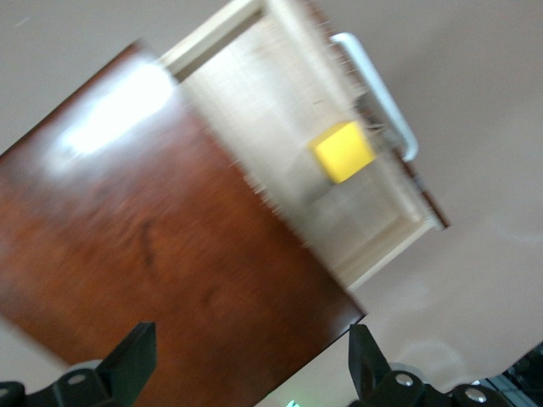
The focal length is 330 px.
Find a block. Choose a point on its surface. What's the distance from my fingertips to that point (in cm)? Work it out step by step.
Where the fingertips would meet: at (253, 331), depth ≈ 16.4 cm
Block: at (342, 150), depth ≈ 37.5 cm
Forward = object depth − fingertip depth = 37.5 − 16.4 = 21.1 cm
Right of the fingertips ≈ 8.8 cm
Down from the fingertips ≈ -12.7 cm
Straight-line distance = √(forward² + right² + down²) = √(21.1² + 8.8² + (-12.7)²) = 26.2 cm
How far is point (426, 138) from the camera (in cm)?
54.0
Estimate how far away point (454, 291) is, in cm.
62.3
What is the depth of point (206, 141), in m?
0.286
